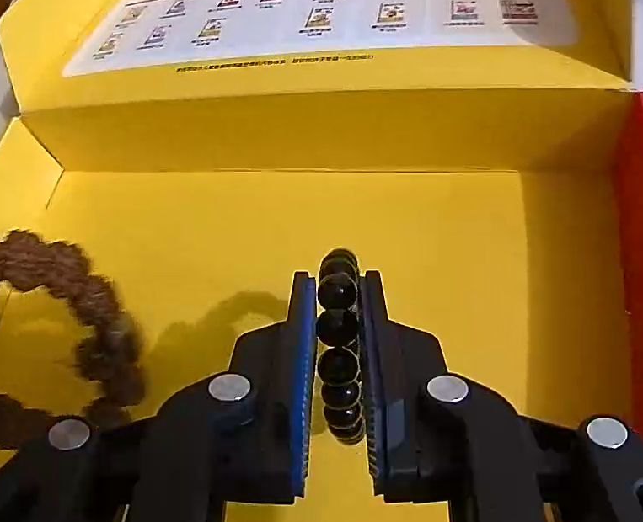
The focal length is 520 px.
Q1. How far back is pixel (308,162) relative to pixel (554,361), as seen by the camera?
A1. 6.3 cm

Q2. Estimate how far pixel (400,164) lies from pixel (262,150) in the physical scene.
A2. 6.7 cm

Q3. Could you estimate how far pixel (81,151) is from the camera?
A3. 28.3 cm

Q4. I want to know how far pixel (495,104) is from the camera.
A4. 19.6 cm

